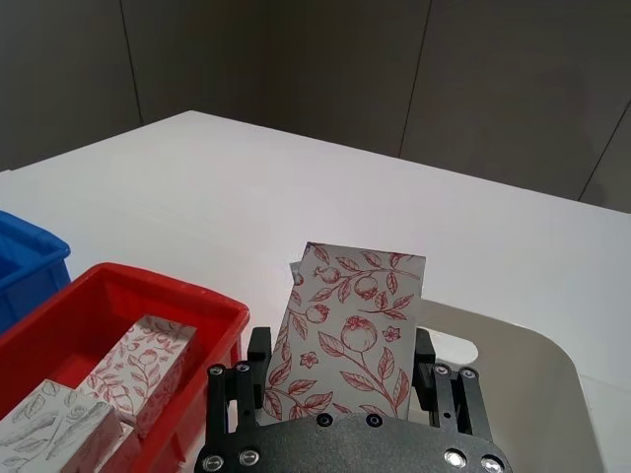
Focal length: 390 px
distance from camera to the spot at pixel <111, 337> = 43.0 centimeters
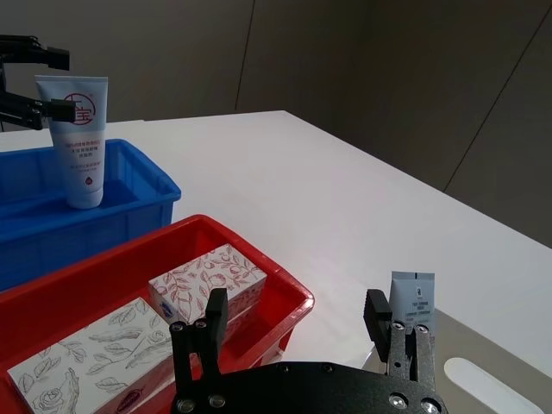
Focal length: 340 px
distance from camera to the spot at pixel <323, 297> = 47.2 centimeters
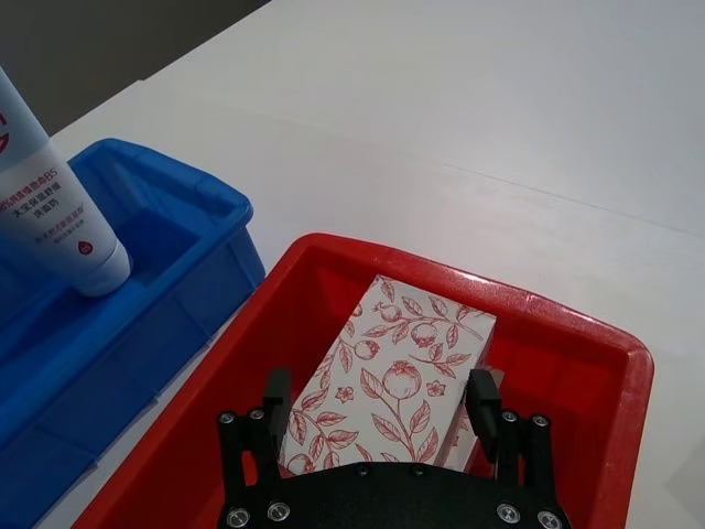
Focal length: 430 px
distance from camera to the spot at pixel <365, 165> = 41.1 centimeters
